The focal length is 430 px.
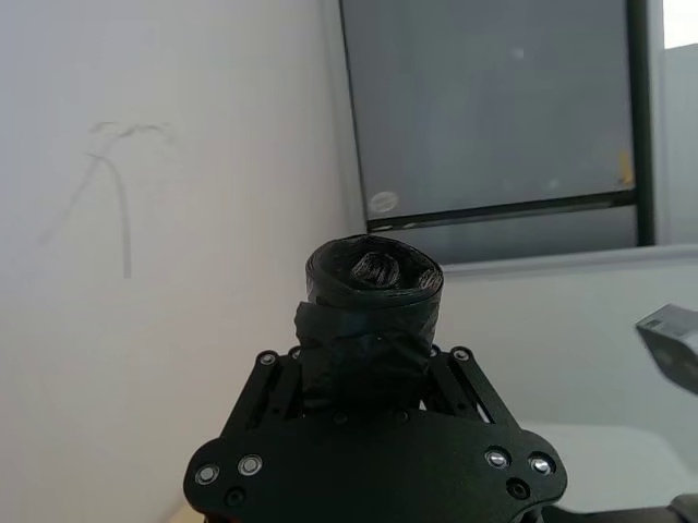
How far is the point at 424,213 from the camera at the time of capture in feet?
3.270

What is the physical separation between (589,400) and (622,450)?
9.1 centimetres

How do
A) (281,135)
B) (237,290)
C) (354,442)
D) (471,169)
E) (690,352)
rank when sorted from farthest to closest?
(471,169) > (281,135) > (237,290) > (690,352) > (354,442)

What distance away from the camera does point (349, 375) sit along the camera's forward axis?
125 millimetres

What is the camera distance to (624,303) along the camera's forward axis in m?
0.691

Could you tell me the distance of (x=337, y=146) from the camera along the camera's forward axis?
0.954 meters

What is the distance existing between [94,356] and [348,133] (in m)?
0.794

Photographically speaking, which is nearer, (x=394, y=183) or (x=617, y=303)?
(x=617, y=303)

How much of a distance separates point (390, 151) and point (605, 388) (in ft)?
2.101

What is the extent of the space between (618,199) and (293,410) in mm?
968

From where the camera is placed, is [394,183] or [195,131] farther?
[394,183]

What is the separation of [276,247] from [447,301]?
32.1cm

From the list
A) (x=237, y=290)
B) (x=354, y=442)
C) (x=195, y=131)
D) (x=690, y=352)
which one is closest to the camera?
(x=354, y=442)

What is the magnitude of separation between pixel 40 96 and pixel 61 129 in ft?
0.076

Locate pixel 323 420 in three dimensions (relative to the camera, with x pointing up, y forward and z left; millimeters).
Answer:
(-44, 118, 7)

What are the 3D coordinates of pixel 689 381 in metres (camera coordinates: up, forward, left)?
(-0.065, 0.232, -0.187)

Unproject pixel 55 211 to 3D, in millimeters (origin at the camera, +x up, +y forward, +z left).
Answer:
(35, 295, 203)

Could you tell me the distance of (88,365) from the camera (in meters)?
0.315

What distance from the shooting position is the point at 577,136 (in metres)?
0.895

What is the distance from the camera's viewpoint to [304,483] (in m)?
0.101

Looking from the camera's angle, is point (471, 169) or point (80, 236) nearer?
point (80, 236)

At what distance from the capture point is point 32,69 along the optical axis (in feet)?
0.933

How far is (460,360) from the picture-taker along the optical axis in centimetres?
15.0
